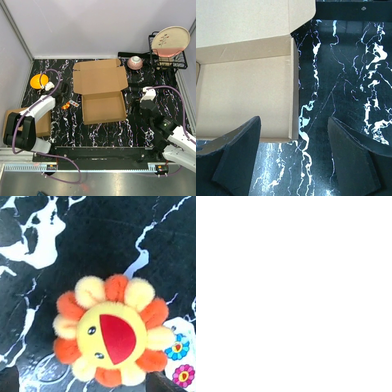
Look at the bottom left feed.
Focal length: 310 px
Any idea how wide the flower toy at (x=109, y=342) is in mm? Approx. 64 mm
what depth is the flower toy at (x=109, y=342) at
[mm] Approx. 172 mm
